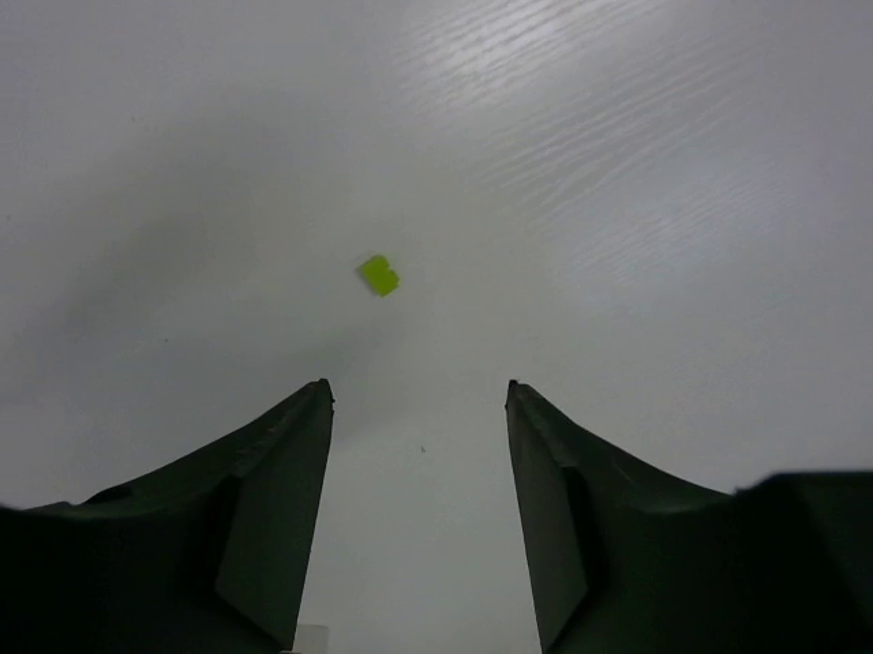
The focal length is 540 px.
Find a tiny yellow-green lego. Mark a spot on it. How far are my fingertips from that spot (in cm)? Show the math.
Where the fingertips would meet: pixel (417, 394), depth ≈ 14.9 cm
Tiny yellow-green lego: pixel (377, 273), depth ≈ 23.6 cm
Forward = object depth - fingertip depth = 23.6 - 14.9 = 8.7 cm
Right of the fingertips ≈ -2.2 cm
Down from the fingertips ≈ -4.2 cm
Straight-line distance = sqrt(forward^2 + right^2 + down^2) = sqrt(8.7^2 + (-2.2)^2 + (-4.2)^2) = 9.9 cm
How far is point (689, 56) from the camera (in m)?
0.22
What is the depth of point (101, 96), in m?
0.20
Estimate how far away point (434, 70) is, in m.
0.21
